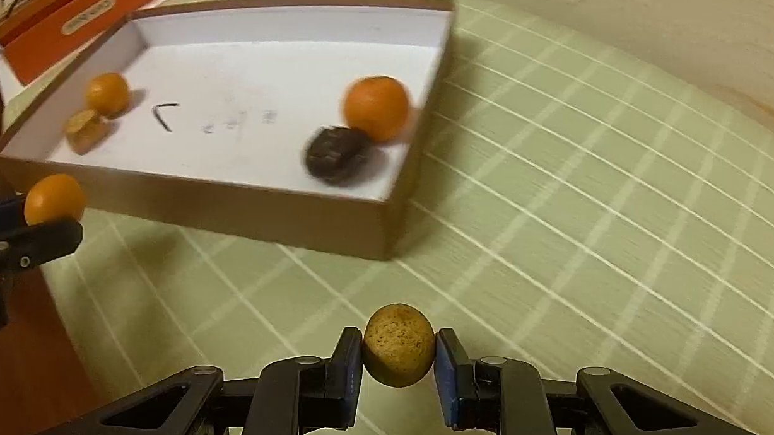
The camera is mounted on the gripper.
Q: For an observer way out past the speckled yellow-green fruit @ (397, 350) and the dark round fruit @ (337, 154), facing the camera, which would be the background object, the speckled yellow-green fruit @ (397, 350) or the dark round fruit @ (337, 154)?
A: the speckled yellow-green fruit
Q: Would the speckled yellow-green fruit @ (397, 350) lead if the dark round fruit @ (337, 154) and the speckled yellow-green fruit @ (397, 350) got reeled in toward the camera together?
A: yes
